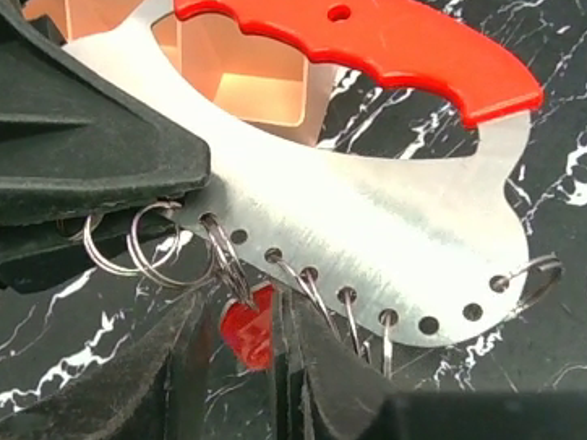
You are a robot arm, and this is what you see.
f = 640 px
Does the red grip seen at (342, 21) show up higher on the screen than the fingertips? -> yep
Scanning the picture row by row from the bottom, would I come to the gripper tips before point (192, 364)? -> nope
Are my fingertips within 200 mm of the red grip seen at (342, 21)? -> yep
